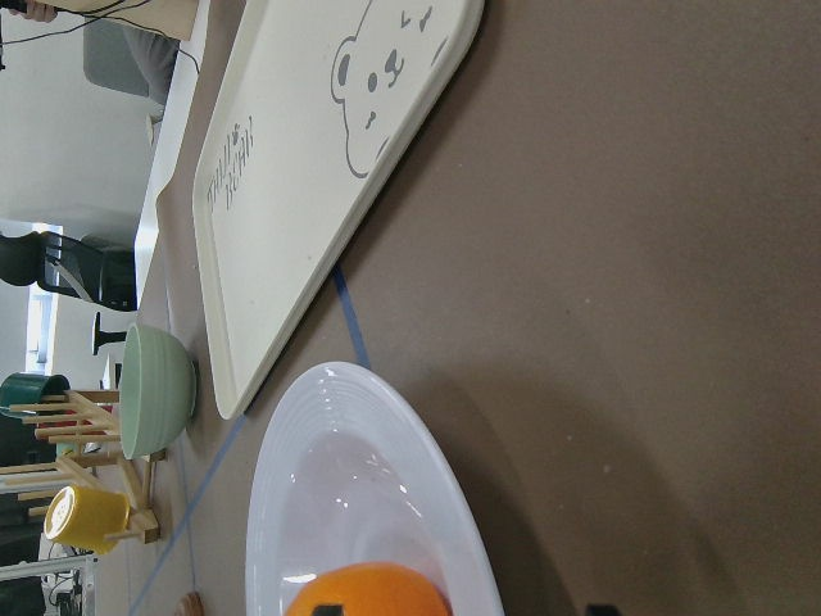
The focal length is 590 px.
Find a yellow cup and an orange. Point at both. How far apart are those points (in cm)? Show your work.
Yellow cup: at (84, 513), depth ~ 68.6 cm
Orange: at (368, 589), depth ~ 21.2 cm
Difference across the image ~ 39.1 cm
Depth difference = 68.6 - 21.2 = 47.4 cm
Distance = sqrt(difference across the image**2 + depth difference**2) = sqrt(39.1**2 + 47.4**2) = 61.4 cm
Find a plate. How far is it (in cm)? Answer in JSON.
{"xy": [354, 481], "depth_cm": 27.4}
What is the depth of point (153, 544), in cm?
73.7
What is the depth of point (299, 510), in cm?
30.0
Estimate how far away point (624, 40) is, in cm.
17.6
